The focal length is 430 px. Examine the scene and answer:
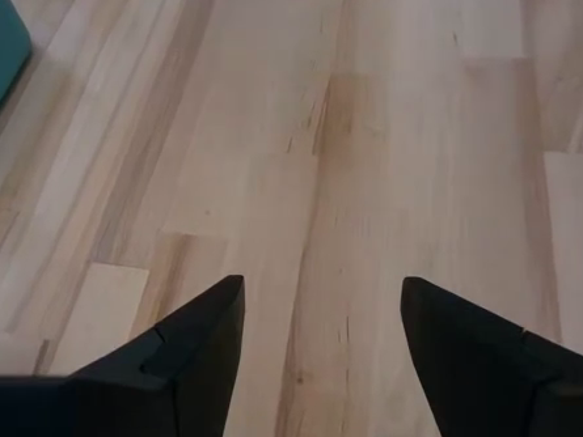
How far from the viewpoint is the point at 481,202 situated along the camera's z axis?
25.2 centimetres

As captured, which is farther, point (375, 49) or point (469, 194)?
point (375, 49)

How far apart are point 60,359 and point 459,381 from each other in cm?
23.9

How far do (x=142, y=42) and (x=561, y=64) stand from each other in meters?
0.321

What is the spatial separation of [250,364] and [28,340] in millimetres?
138

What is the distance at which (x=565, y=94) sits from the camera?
0.913ft

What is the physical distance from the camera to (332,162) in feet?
0.913

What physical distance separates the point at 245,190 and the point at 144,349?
216 mm

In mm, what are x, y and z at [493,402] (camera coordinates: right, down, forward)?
(32, 30, 67)

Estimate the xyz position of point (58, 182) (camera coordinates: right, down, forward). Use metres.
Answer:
(-0.167, -0.026, 0.303)

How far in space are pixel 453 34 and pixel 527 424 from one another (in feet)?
1.040

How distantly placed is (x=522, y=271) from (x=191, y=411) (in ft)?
0.713

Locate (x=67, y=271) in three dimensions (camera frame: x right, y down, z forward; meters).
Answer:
(-0.143, 0.034, 0.268)

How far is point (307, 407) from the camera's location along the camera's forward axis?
214mm

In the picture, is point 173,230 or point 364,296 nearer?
point 364,296

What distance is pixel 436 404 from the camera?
0.285 ft

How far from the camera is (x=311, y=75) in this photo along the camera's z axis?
31.6 cm

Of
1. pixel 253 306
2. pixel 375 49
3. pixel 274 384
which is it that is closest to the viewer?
pixel 274 384

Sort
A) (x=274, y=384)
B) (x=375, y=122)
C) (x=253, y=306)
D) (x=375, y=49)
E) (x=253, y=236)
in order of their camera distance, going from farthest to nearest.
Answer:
(x=375, y=49), (x=375, y=122), (x=253, y=236), (x=253, y=306), (x=274, y=384)

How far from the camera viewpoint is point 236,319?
0.310ft

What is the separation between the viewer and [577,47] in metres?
0.294

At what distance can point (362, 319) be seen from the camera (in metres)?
0.230

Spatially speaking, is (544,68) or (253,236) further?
(544,68)
